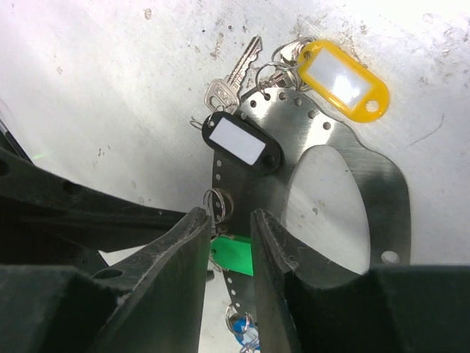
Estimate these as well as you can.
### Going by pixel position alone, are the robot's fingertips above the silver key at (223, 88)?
No.

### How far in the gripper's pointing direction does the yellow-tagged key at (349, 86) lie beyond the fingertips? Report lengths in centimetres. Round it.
5 centimetres.

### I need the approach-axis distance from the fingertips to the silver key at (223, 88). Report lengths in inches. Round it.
3 inches.

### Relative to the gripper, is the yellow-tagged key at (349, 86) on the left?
No.

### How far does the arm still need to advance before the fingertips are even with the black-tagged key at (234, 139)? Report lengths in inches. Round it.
2 inches.

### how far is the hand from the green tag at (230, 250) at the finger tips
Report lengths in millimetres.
72 millimetres.

